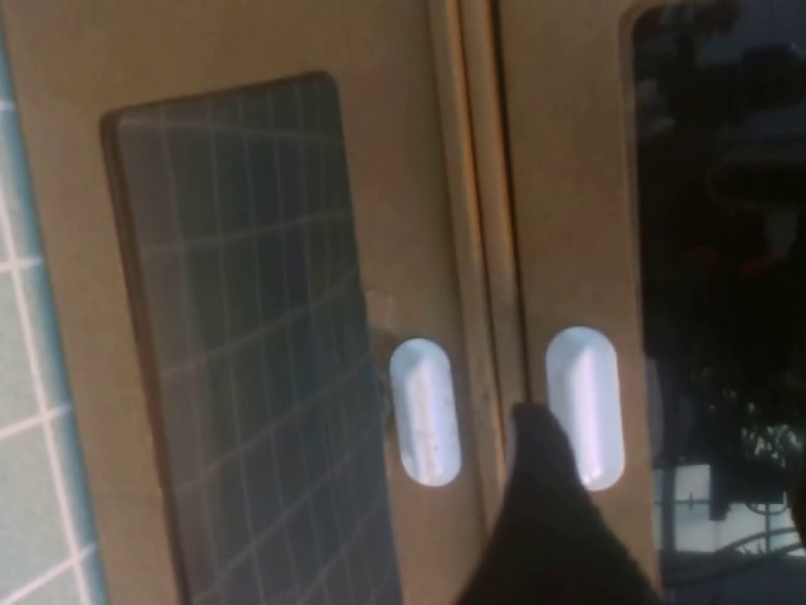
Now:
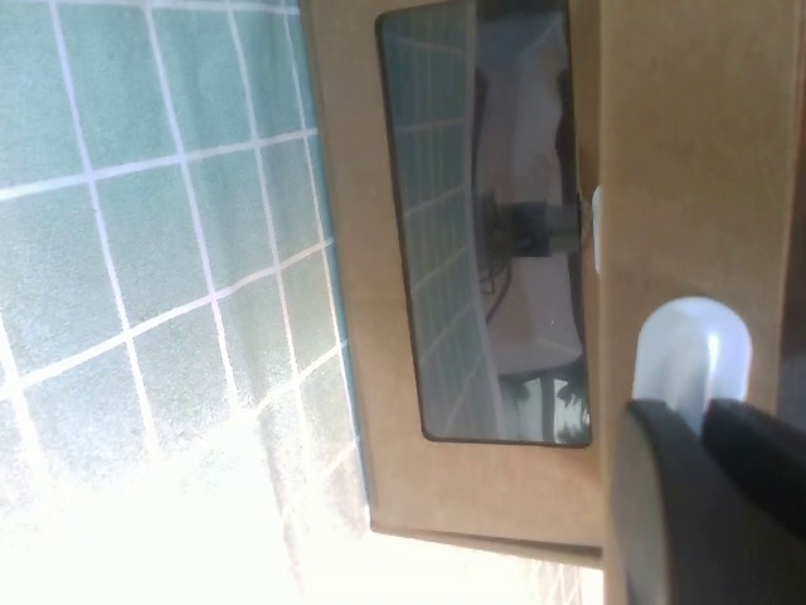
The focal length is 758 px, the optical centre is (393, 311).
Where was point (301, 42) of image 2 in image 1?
[20, 145]
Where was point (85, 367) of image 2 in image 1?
out of view
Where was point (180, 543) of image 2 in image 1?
out of view
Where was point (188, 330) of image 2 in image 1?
out of view
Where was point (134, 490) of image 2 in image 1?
out of view
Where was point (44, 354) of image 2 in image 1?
out of view
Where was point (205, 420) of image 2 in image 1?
out of view
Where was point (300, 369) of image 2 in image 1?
out of view
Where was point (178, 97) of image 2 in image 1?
out of view
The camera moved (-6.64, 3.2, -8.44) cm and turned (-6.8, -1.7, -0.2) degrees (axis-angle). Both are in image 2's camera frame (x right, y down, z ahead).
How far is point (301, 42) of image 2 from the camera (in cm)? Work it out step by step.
Same point in image 1: (20, 145)
Lens distortion: small
Without the rotation = (20, 145) rotated by (6.8, 1.7, 0.2) degrees = (36, 50)
Parallax in x = 36 − 301 = -265 px
Pixels from centre = 36 − 393 = -357 px
Depth = (focal length × move right − pixels from centre × move ahead) / parallax = (758 × (-6.64) − (-357) × (-8.44)) / (-265) = (-5033.12 − 3013.08) / (-265) = -8046.2 / (-265) = 30.4 cm
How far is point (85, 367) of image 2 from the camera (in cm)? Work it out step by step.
Same point in image 1: out of view, so can't triangulate
Depth by eye ≈ 21.2 cm
